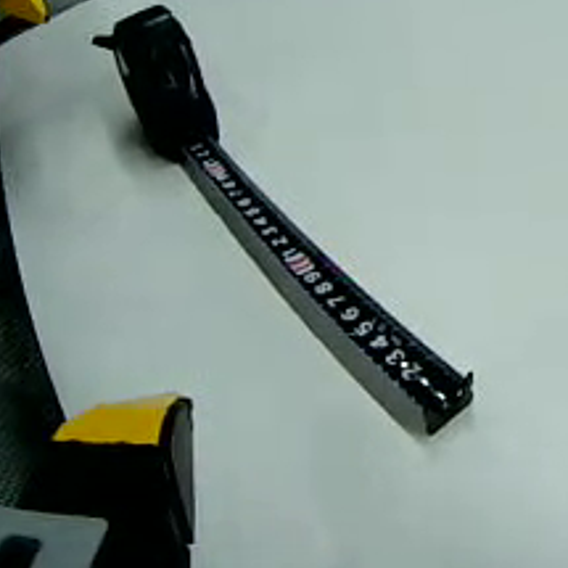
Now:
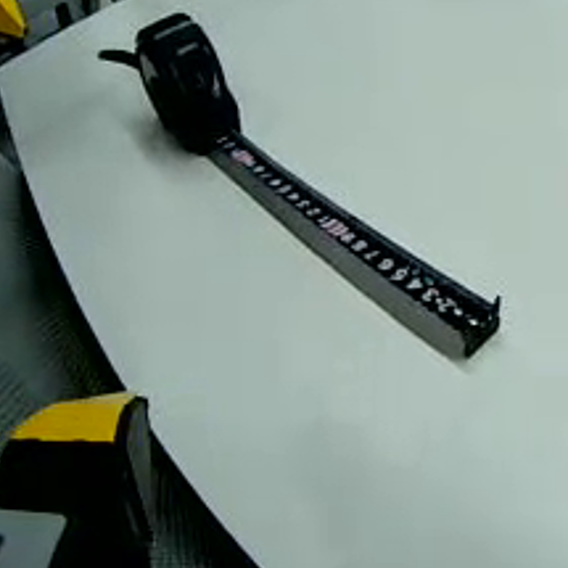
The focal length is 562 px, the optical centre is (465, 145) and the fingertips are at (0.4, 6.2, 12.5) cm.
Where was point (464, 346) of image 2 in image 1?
[427, 423]
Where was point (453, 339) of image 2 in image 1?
[414, 414]
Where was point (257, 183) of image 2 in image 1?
[225, 202]
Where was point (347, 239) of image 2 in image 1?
[311, 279]
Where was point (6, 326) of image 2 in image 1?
out of view
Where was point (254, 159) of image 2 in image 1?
[226, 173]
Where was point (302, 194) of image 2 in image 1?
[270, 219]
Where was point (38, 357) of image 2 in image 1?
out of view
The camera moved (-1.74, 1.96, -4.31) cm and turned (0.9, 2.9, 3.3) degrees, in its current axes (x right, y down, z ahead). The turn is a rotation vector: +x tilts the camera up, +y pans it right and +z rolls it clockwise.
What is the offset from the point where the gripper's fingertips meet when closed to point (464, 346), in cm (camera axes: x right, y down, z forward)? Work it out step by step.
In image 1: (427, 423)
Lens distortion: too large to triangulate
Estimated depth ~ 23.7 cm
Right of the camera ~ 0.0 cm
Down from the camera ~ 8.8 cm
Offset = (right, down, depth) - fingertips = (0.0, 8.8, 23.7) - (0.4, 6.2, 12.5) = (-0.4, 2.6, 11.2) cm
Is that point where the fingertips would close? no
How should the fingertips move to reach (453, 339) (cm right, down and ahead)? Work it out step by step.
In image 1: (414, 414)
Lens distortion: too large to triangulate
Estimated depth ~ 24.0 cm
Right of the camera ~ -0.6 cm
Down from the camera ~ 8.6 cm
Offset = (right, down, depth) - fingertips = (-0.6, 8.6, 24.0) - (0.4, 6.2, 12.5) = (-1.0, 2.4, 11.5) cm
Is that point where the fingertips would close? no
